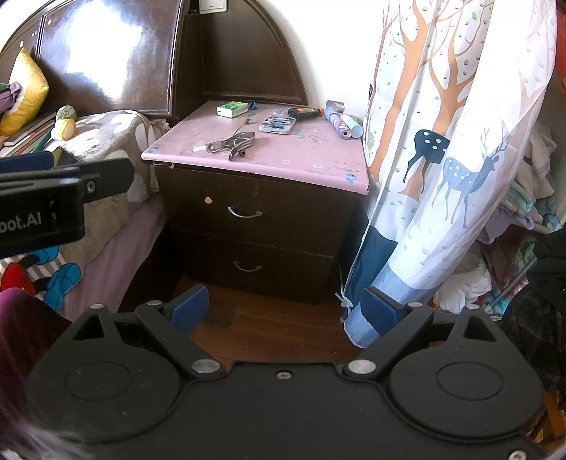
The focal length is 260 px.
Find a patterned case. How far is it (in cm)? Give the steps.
Location: (277, 124)
Edge pixels: (259, 124), (294, 124)
Span in pixels = 294 - 259 = 35 px
True span: about 8.4 cm
Distance from the camera = focal length * true span / span in pixels = 260 * 8.4 / 35 = 62.4 cm
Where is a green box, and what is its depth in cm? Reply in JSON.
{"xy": [232, 108], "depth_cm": 63.8}
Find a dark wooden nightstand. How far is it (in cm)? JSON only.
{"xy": [301, 212], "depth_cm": 55.0}
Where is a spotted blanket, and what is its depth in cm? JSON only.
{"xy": [106, 134], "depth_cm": 51.2}
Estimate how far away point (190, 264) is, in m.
0.760
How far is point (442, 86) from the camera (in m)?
0.295
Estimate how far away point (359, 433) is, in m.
0.036
